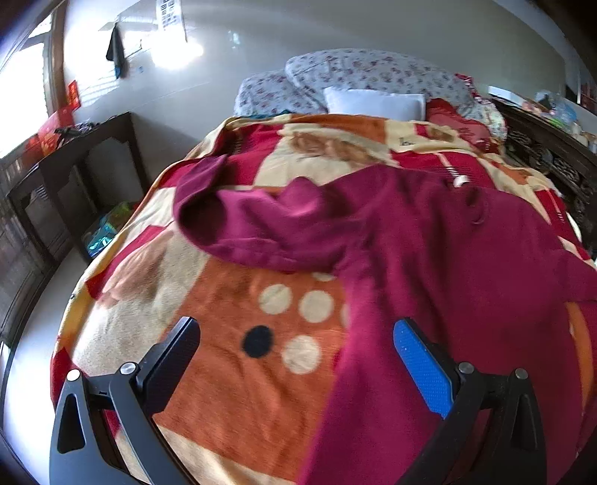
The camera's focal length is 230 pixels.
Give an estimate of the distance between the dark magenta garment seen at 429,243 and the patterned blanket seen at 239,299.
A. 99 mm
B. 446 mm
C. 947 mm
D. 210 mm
D
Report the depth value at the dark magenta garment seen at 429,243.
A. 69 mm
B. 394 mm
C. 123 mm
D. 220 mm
D
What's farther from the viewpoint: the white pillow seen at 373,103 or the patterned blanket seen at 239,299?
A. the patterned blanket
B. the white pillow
B
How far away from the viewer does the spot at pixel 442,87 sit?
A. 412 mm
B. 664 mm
B
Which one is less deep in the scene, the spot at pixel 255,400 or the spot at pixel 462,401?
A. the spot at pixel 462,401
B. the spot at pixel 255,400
A
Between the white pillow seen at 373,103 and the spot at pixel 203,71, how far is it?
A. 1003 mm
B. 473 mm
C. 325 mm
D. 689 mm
A
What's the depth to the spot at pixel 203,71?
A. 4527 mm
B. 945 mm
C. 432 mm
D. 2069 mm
B
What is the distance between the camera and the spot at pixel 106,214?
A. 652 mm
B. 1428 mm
B
